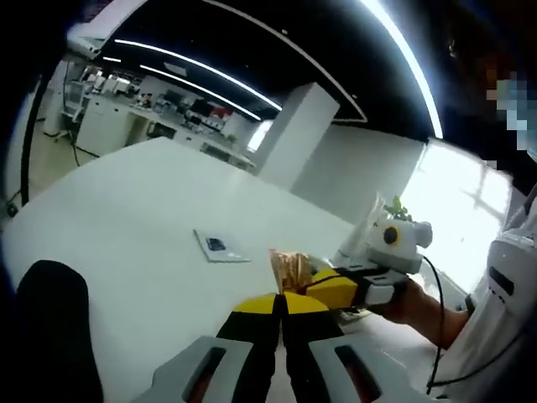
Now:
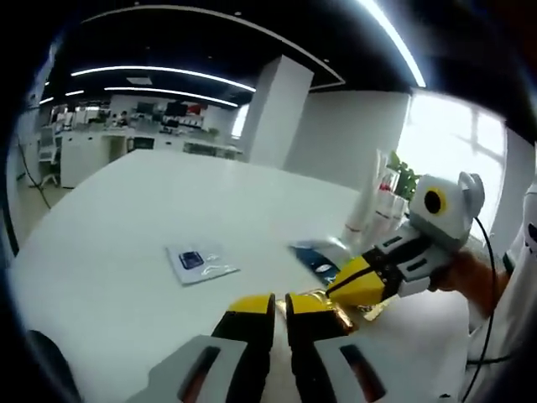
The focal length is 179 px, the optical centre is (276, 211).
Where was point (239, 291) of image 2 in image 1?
[251, 275]
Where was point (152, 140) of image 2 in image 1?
[173, 131]
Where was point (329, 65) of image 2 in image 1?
[356, 101]
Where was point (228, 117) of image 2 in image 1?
[249, 128]
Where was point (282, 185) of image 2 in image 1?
[288, 206]
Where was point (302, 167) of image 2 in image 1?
[308, 194]
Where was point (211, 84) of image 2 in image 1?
[241, 92]
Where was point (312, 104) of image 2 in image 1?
[331, 135]
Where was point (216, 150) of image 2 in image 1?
[230, 158]
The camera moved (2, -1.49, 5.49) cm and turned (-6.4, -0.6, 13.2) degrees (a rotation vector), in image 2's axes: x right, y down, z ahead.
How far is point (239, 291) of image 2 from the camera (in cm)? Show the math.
In image 1: (251, 275)
Lens distortion: too large to triangulate
Depth ≈ 13.9 cm
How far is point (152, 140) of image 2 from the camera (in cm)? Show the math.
In image 1: (173, 131)
Lens distortion: too large to triangulate
Depth ≈ 167.7 cm
